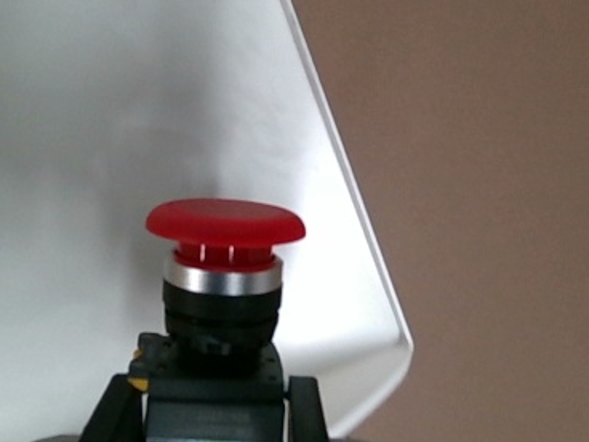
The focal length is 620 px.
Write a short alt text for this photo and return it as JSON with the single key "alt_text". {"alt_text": "A red push button with a silver collar and black body at a robot gripper, in front of a white tray-like surface beside a plain brown surface."}
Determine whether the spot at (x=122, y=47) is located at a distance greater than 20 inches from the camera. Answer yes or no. no
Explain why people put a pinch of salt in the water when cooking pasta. Salt in the water seasons the pasta as it cooks, so it tastes less bland.
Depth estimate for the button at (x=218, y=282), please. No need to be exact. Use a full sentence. The camera depth at the button at (x=218, y=282) is 6 inches.
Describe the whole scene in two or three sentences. A red mushroom-shaped push button with a silver collar and a black body sits at the gripper, near the bottom of the view. Behind it is a smooth white surface with a raised rim and a rounded corner, like a tray or bin. A plain brown surface fills the right side.
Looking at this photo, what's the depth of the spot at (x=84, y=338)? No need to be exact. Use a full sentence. The spot at (x=84, y=338) is at a depth of 9 inches.
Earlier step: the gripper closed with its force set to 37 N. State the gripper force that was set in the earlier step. The gripper force was set to 37 N.
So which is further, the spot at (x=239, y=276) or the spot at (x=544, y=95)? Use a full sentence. Out of the spot at (x=239, y=276) and the spot at (x=544, y=95), the one further from the camera is the spot at (x=544, y=95).
